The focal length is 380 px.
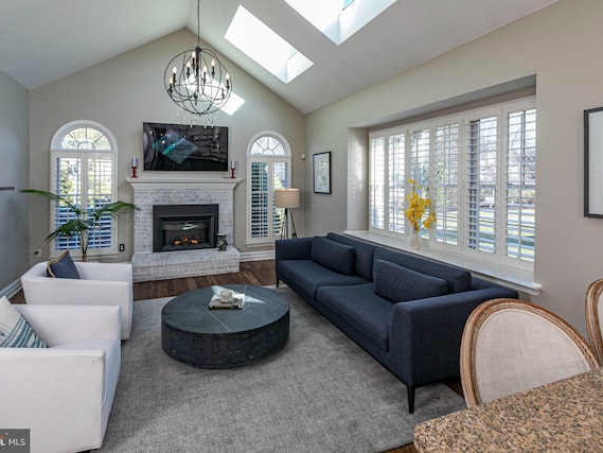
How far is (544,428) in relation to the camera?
791 mm

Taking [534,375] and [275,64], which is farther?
[275,64]

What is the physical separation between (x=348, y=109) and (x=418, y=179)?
5.46 ft

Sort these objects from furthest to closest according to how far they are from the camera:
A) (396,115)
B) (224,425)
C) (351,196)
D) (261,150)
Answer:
(261,150), (351,196), (396,115), (224,425)

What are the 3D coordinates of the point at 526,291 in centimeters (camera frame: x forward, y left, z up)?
(306, -181, -52)

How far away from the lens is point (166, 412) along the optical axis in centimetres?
246

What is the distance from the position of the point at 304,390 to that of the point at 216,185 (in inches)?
185

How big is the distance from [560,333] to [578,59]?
2.27 meters

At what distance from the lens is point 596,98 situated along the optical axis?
250 centimetres

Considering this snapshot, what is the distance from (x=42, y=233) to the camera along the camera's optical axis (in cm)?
583

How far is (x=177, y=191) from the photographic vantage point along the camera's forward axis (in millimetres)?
6494

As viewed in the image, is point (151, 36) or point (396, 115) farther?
point (151, 36)

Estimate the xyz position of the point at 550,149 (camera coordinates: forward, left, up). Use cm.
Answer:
(281, -183, 57)

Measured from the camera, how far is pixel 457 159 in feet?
13.3

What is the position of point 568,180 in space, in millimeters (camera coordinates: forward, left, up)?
(2704, -1893, 323)

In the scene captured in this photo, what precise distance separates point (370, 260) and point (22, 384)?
10.6 ft

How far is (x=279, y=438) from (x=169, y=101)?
5.79 meters

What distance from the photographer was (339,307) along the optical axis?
133 inches

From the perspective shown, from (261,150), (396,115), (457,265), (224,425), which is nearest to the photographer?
(224,425)

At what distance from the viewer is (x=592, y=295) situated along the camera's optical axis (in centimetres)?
151

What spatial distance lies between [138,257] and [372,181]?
3905 mm

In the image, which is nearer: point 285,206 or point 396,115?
point 396,115

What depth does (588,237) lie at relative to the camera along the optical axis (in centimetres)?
260
